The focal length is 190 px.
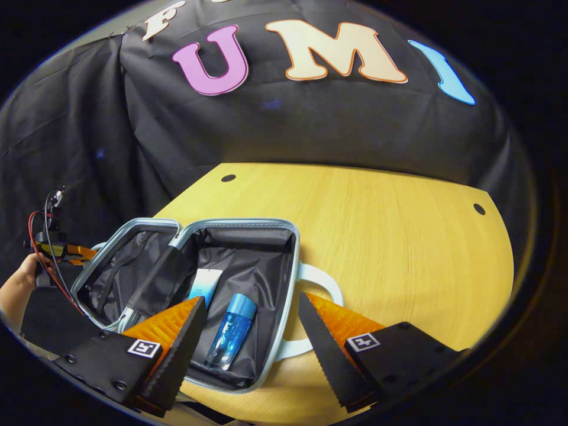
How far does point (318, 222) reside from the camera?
43.8 cm

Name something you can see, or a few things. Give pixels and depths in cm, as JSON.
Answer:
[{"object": "wooden table", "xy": [391, 249], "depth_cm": 34.6}, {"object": "white-and-blue tube", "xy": [204, 285], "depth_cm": 30.8}, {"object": "blue bottle", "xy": [229, 332], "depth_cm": 21.8}, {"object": "suitcase", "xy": [249, 251], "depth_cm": 36.6}]

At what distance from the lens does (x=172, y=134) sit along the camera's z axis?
0.66m

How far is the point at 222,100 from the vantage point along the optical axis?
0.53 m

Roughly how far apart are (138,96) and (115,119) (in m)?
0.16

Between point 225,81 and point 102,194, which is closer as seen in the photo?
point 225,81

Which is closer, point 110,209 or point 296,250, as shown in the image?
point 296,250

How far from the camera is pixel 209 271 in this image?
1.095 feet

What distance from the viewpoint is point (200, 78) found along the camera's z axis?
47.0 cm

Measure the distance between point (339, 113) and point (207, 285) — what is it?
63.0cm

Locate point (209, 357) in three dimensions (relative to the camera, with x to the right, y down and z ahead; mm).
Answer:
(-95, 243, 187)

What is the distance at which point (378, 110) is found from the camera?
459 millimetres

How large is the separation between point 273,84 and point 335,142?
291mm

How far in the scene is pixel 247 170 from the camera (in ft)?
2.28

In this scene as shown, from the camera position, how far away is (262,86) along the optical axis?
1.595ft

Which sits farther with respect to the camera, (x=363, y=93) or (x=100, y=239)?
(x=100, y=239)

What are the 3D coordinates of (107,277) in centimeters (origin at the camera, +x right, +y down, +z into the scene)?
(-40.2, 17.5, 27.7)

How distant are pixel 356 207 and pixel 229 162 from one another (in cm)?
52.9
